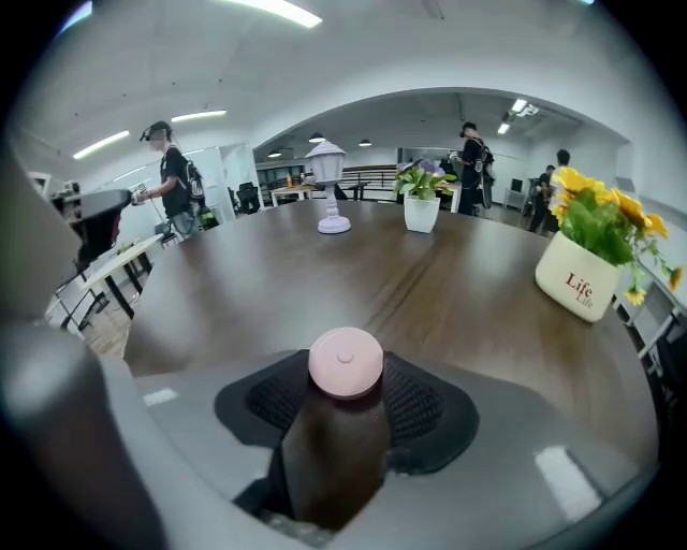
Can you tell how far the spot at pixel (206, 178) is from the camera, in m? 3.030
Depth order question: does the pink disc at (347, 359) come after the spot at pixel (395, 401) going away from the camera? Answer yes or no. Yes
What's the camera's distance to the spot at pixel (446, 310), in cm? 14.1
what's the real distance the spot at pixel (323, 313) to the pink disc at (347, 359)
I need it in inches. 2.7
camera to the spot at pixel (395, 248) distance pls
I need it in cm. 26.3
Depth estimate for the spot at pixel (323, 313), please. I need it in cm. 15.4
